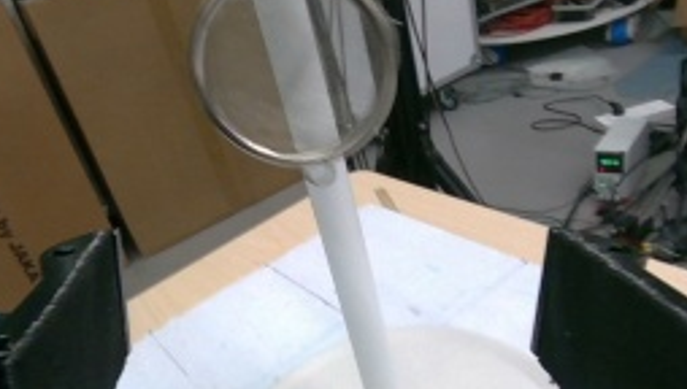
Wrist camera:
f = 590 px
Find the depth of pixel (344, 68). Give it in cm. 20.0 cm
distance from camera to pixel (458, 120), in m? 2.486 m
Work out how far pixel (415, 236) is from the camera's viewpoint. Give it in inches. 21.7 in
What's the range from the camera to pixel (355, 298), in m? 0.276 m
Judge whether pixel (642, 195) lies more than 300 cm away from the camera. nope
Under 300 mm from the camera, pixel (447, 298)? nope
